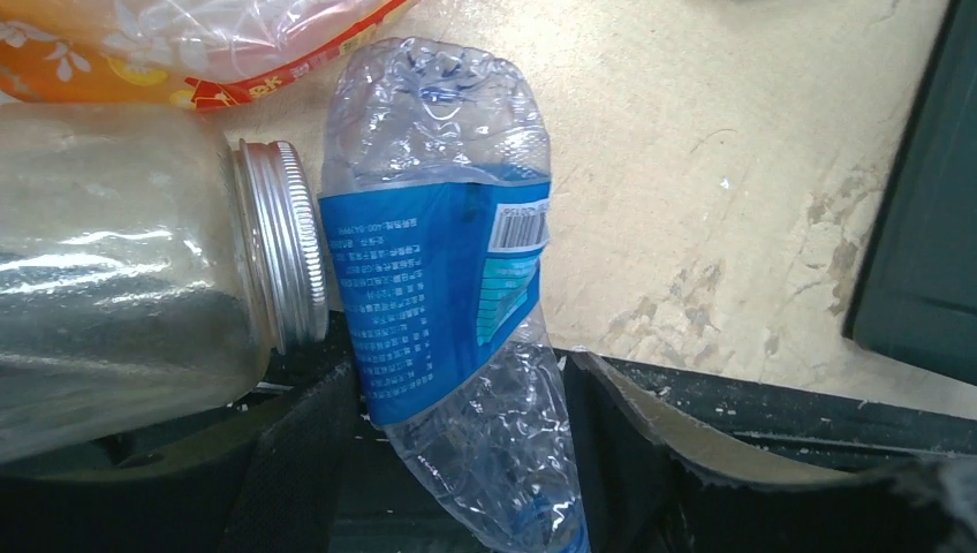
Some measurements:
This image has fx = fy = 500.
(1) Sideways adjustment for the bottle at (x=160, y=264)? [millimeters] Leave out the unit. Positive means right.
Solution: -61
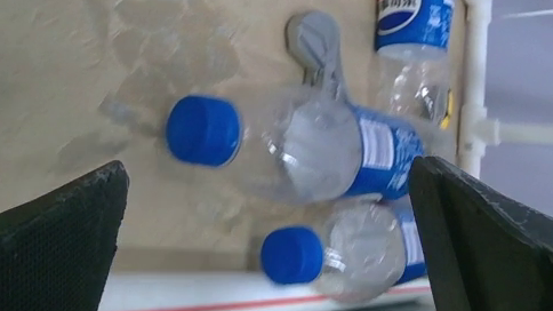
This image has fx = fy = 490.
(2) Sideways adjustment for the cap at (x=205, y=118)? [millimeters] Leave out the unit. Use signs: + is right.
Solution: -33
